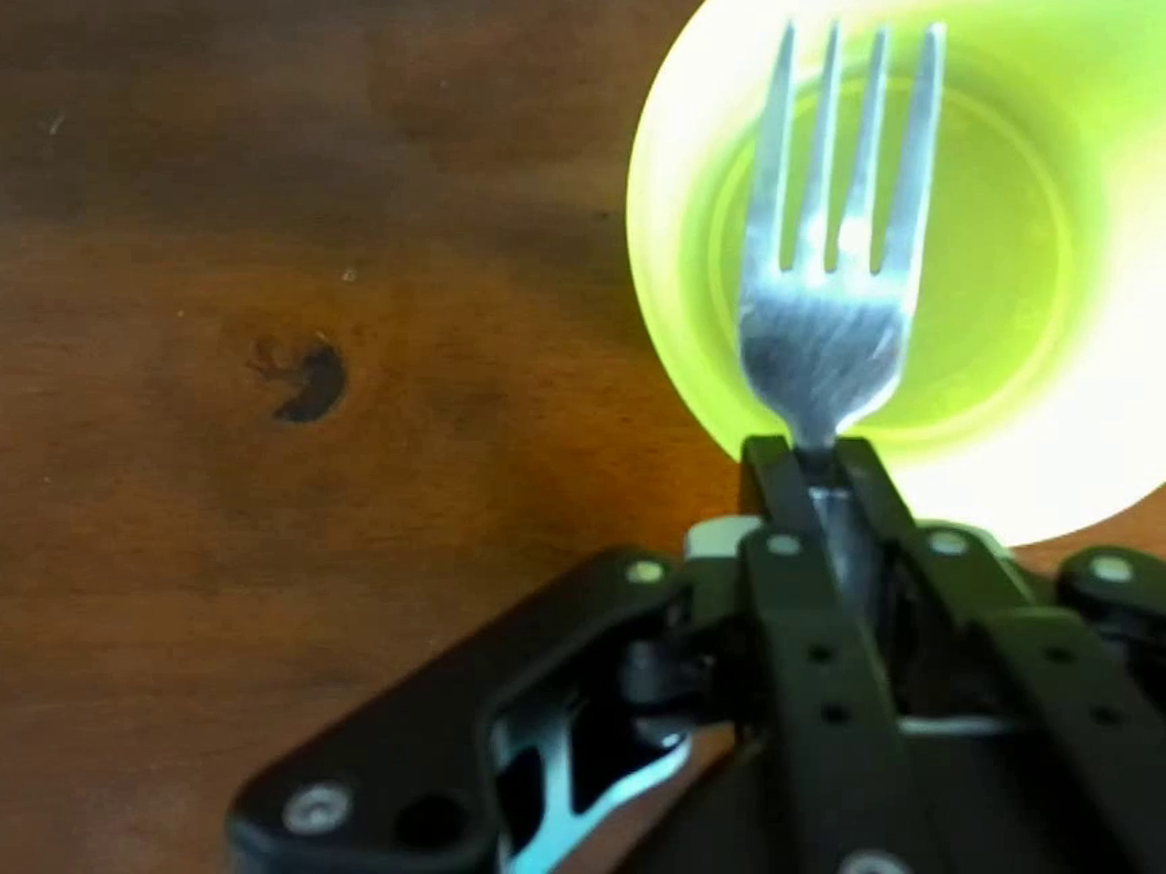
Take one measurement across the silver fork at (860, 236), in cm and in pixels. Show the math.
Real size ≈ 3.0 cm
Endpoints: (747, 224), (923, 243)
Apparent size = √((923 - 747)² + (243 - 224)²) = 177 px
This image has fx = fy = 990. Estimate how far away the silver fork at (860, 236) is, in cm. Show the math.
Distance = focal length × real size / apparent size = 990 × 3.0 / 177 = 16.8 cm
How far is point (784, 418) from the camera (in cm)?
17.1
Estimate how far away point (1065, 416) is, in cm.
20.7
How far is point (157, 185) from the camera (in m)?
0.22
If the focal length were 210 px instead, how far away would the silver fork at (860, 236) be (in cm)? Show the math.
Distance = focal length × real size / apparent size = 210 × 3.0 / 177 = 3.6 cm
